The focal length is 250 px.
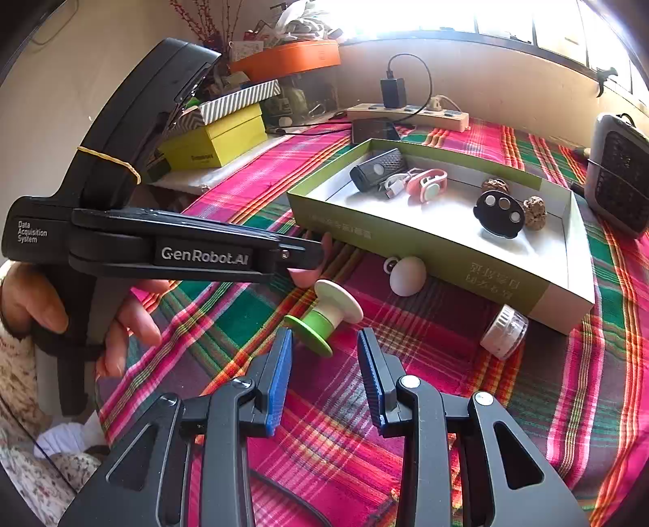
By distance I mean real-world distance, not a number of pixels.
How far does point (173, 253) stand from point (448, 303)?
0.151m

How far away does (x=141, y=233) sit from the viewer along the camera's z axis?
63 millimetres

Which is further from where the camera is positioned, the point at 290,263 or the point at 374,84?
the point at 374,84

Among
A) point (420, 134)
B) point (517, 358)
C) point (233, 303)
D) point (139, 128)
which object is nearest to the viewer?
point (139, 128)

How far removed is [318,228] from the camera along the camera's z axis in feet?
0.682

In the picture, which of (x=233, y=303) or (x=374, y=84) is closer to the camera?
(x=233, y=303)

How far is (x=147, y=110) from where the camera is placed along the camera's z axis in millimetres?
61

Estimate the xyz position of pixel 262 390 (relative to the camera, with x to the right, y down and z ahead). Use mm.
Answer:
(-20, 40, 75)

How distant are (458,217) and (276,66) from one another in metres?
0.527

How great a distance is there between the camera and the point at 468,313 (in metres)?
0.135

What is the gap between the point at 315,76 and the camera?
1.594 ft

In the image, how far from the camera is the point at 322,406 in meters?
0.119

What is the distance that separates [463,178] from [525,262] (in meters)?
0.120

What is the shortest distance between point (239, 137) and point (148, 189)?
620 mm

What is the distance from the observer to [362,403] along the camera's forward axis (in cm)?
11.6

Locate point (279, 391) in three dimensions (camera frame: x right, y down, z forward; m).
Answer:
(-0.016, 0.043, 0.083)

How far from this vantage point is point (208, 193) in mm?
346

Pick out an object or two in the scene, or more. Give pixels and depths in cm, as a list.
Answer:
- green-and-white spool (325, 316): 13.2 cm
